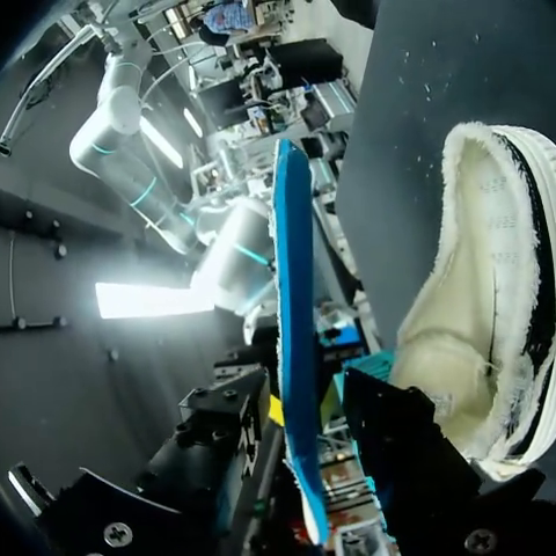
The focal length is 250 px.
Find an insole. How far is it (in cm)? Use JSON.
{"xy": [293, 291], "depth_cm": 7.2}
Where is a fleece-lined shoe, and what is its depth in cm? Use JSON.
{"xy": [496, 301], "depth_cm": 14.4}
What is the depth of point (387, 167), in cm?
27.4
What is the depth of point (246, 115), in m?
1.868
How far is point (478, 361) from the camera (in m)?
0.133
